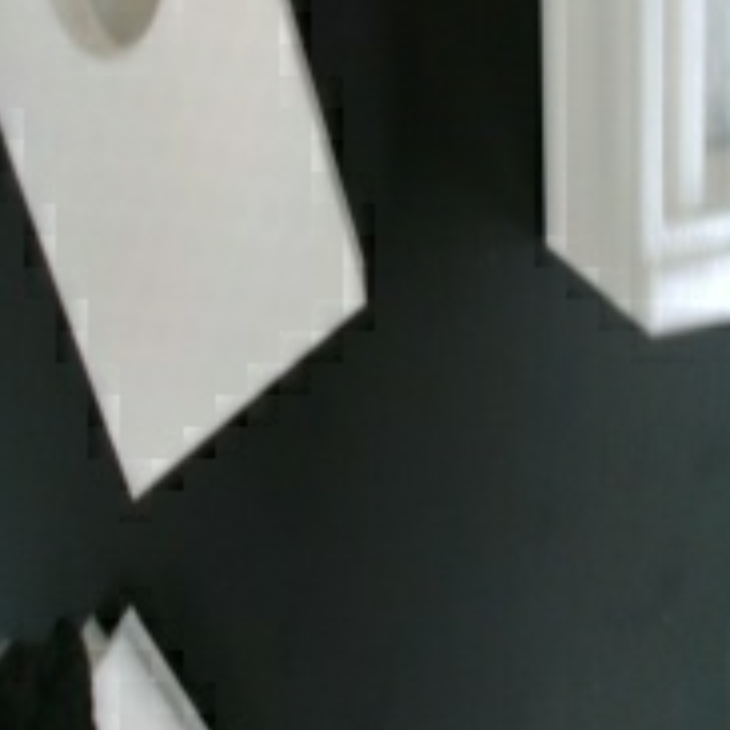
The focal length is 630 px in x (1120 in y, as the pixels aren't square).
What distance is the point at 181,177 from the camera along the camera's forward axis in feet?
0.441

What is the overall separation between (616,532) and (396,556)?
6.3 cm

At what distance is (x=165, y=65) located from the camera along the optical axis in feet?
0.431

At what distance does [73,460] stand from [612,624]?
0.154m

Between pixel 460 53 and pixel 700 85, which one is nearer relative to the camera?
pixel 700 85

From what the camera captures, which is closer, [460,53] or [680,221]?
[680,221]

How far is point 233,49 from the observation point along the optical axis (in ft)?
0.430

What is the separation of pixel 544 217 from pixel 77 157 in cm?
11.3

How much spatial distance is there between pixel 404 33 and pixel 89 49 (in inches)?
2.88

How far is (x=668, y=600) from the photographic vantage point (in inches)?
7.20

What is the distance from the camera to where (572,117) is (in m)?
0.147

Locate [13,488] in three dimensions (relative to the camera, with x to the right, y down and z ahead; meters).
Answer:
(-0.095, 0.019, 0.174)

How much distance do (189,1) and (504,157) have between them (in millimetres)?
81

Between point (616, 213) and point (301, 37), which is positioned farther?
point (301, 37)

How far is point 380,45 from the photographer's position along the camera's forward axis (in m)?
0.160

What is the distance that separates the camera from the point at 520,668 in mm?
185

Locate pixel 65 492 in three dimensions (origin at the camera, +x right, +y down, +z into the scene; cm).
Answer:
(-8.1, 2.0, 17.5)

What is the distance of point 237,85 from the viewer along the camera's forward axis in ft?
0.433

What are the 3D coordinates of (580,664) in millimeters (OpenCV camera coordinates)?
(64, 50, 185)

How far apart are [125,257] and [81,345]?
1.5 cm

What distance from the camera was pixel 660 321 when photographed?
0.358ft
